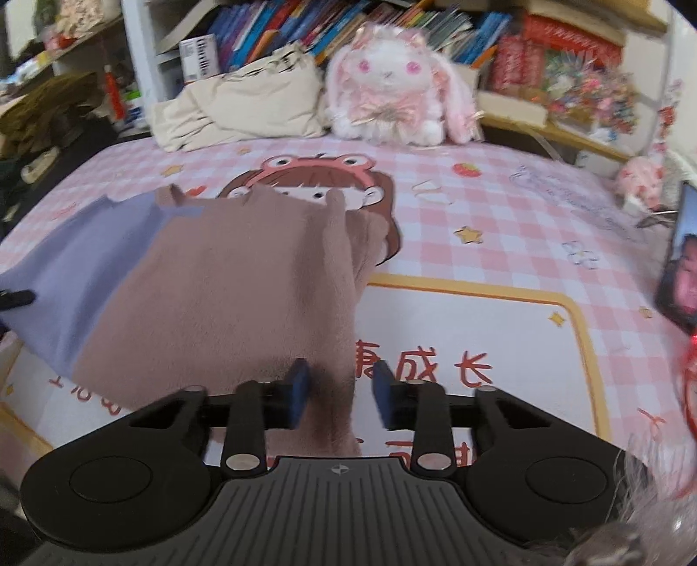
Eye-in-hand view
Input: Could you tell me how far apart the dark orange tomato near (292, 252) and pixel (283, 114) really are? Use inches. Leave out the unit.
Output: Can't see any dark orange tomato.
Input: Where in the image can you see a cream garment?
Output: (244, 100)
Input: What's farther from the viewpoint: the pink plush rabbit near (392, 82) or pixel (479, 365)?
Output: pink plush rabbit near (392, 82)
Input: Compute the depth of pixel (206, 62) in camera coordinates. Use inches. Leave out the unit.
Output: 18.1
Input: Tell me how far into the scene pixel (398, 158) sits, measured from the camera. Use inches. Leave out the unit.
Output: 15.3
